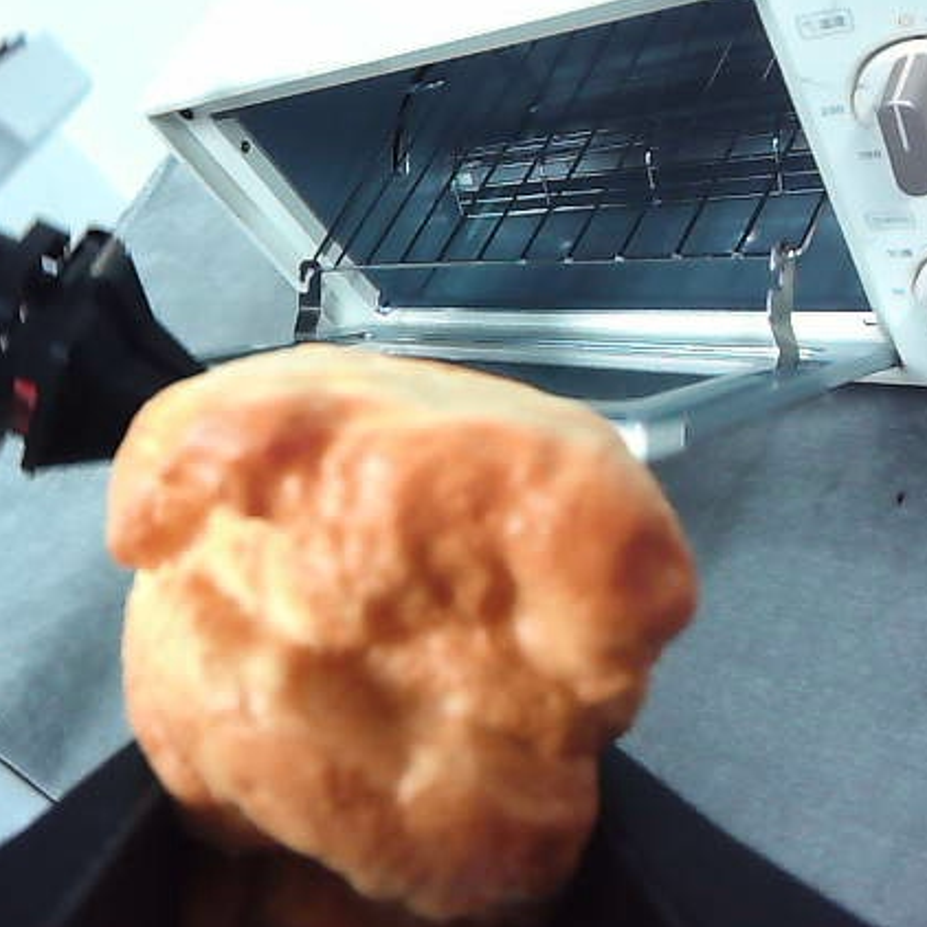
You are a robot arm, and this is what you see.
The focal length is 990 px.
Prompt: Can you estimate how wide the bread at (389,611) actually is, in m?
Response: 0.048 m

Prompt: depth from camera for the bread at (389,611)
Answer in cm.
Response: 7.6 cm

